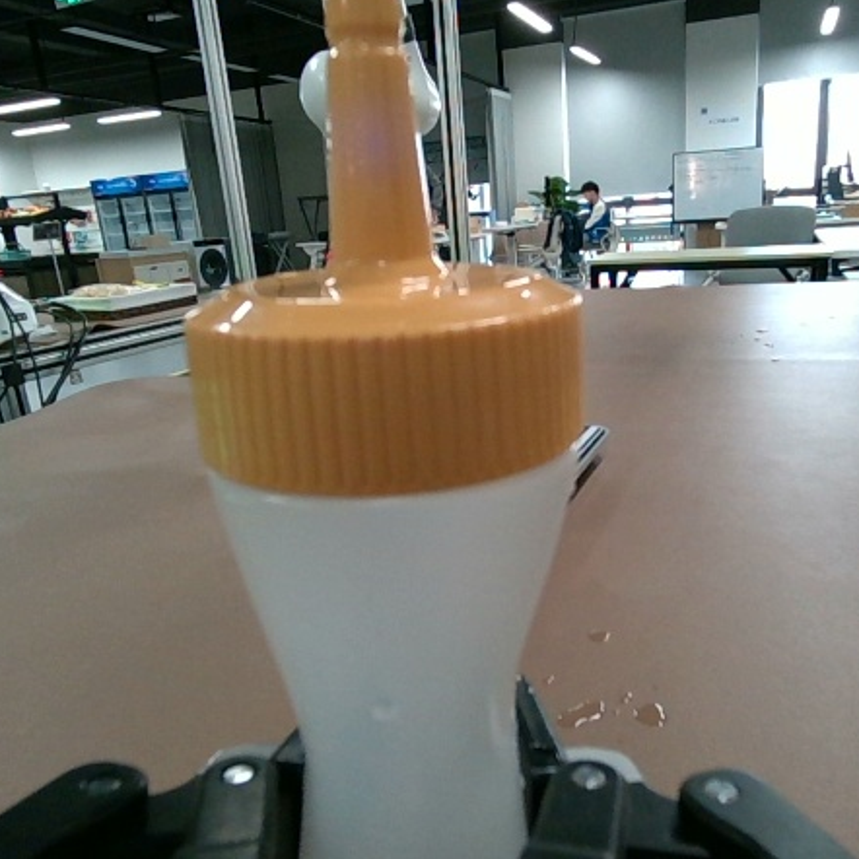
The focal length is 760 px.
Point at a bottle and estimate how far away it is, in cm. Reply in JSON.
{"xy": [387, 395], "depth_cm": 9.0}
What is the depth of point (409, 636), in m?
0.10
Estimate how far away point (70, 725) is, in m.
0.29
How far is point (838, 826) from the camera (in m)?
0.22
